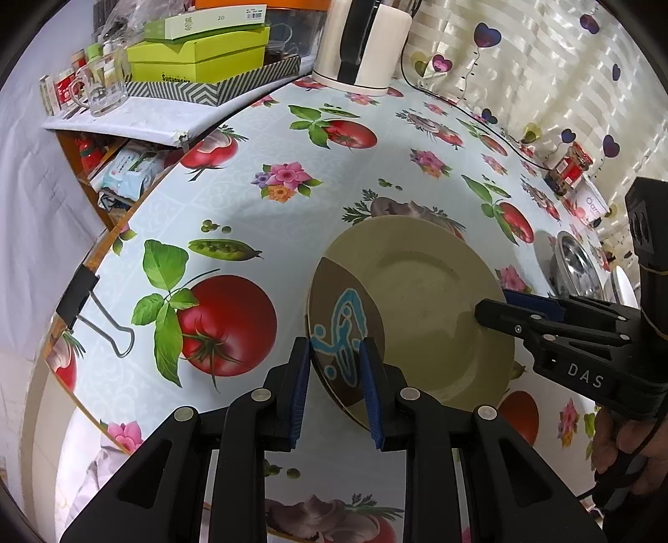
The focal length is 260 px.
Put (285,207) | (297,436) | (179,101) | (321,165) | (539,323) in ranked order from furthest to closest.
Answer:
(179,101) → (321,165) → (285,207) → (539,323) → (297,436)

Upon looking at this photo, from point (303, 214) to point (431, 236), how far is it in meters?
0.10

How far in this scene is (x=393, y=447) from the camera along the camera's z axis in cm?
6.4

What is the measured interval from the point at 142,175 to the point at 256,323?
1.862 feet

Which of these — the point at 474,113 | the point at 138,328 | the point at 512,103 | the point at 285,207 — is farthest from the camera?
the point at 474,113

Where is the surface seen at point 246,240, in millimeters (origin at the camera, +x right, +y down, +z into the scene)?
(-63, -29, 180)

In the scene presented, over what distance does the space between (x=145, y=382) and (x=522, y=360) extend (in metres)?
0.29

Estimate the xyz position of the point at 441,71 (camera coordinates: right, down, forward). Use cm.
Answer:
(25.7, -49.3, 41.4)

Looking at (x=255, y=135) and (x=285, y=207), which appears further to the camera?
(x=255, y=135)

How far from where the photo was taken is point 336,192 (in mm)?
218

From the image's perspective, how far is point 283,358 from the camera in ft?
0.48

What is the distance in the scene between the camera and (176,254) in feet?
0.54

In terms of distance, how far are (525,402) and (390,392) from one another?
0.18m

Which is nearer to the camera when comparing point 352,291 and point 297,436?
point 297,436

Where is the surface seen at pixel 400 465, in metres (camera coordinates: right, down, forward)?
(0.043, 0.116, 0.127)

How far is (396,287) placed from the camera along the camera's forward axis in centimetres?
15.7

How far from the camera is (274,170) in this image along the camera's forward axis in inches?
8.58

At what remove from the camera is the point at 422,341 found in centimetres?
14.9

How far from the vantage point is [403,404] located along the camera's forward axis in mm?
70

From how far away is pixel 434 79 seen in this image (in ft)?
1.43

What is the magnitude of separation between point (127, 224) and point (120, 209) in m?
0.69

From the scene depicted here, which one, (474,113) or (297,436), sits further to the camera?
(474,113)

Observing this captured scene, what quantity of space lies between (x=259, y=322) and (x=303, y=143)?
19.6 cm
